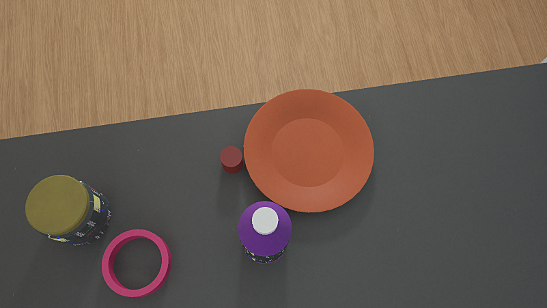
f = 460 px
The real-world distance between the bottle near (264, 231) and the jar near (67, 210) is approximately 0.273 m.
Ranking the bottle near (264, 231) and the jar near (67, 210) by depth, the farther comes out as the jar.
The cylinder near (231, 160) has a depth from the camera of 0.689 m.
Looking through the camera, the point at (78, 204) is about 0.603 m away.
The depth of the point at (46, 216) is 0.597 m.
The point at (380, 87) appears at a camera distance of 0.776 m.
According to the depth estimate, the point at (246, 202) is 0.707 m from the camera.
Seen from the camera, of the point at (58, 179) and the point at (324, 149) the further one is the point at (324, 149).
